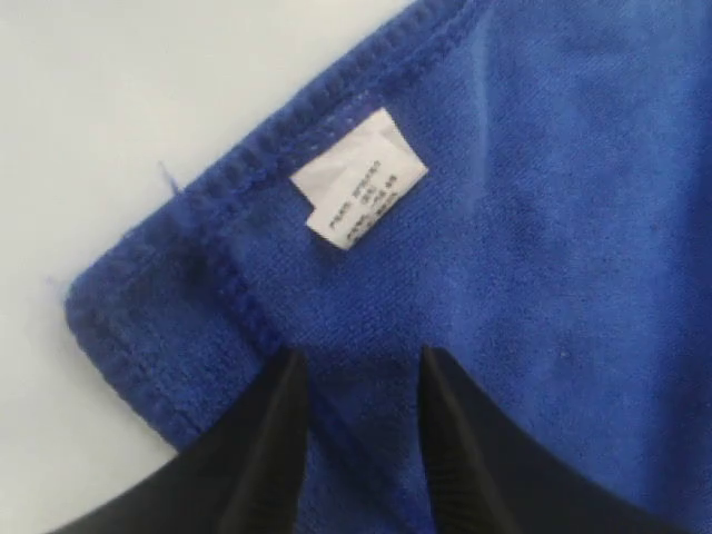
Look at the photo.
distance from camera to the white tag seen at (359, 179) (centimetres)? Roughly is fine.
12 cm
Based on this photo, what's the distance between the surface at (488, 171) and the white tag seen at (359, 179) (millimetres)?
35 mm
